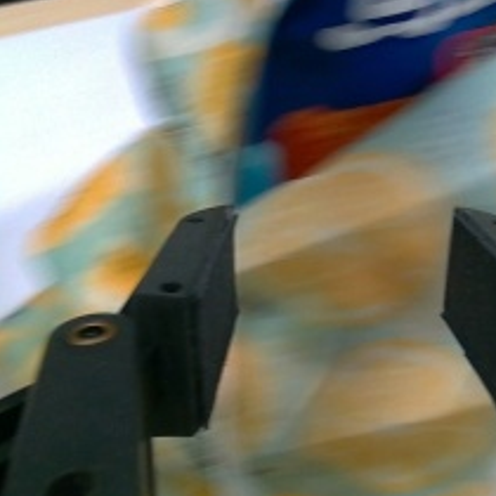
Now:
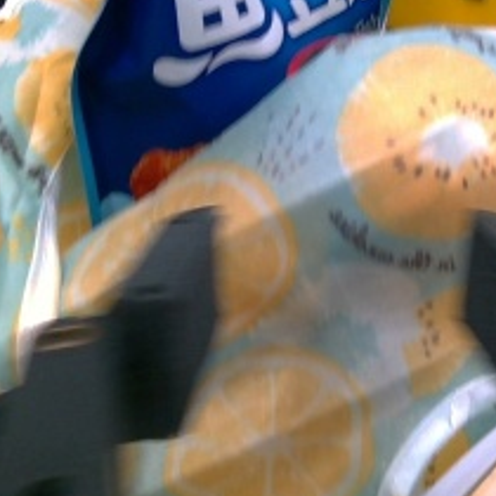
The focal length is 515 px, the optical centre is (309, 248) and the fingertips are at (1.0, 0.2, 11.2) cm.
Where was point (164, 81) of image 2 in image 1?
[322, 46]
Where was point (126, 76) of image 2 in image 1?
[289, 38]
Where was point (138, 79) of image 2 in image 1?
[299, 41]
